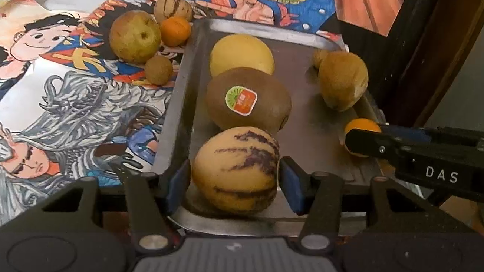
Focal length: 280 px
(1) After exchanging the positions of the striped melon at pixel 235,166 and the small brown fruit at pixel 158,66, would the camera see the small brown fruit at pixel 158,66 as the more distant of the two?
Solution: no
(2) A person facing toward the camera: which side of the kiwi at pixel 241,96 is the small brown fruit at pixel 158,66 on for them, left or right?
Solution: right
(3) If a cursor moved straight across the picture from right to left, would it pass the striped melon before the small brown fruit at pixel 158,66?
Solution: yes
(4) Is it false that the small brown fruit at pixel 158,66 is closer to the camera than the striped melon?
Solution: yes
